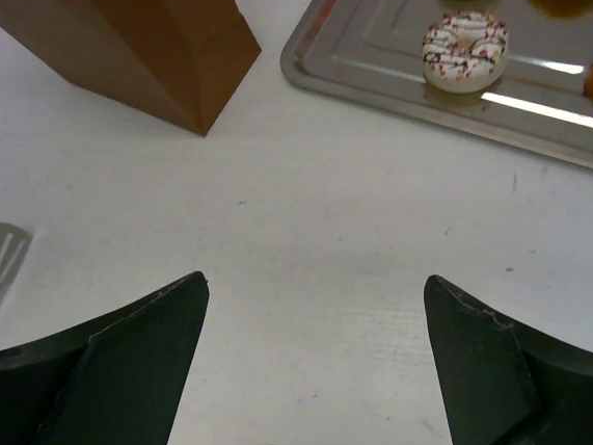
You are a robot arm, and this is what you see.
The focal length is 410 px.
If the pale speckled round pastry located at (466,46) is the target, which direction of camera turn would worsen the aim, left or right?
left
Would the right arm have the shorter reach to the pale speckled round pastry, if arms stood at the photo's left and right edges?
yes
